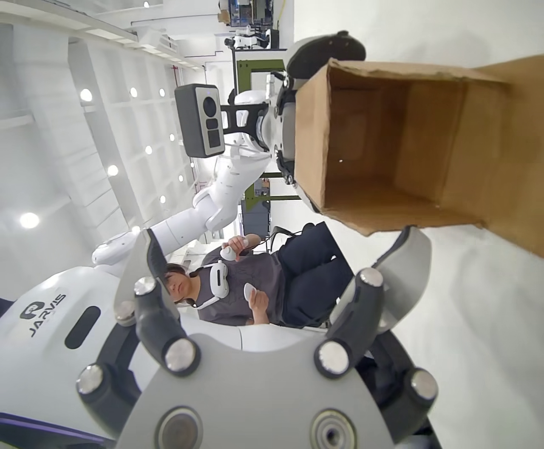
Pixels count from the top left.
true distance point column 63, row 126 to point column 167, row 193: 10.5 feet
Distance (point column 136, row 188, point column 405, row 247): 21.6 feet
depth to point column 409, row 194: 0.5 feet
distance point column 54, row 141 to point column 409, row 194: 18.1 feet
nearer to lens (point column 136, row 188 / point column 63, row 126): point column 63, row 126
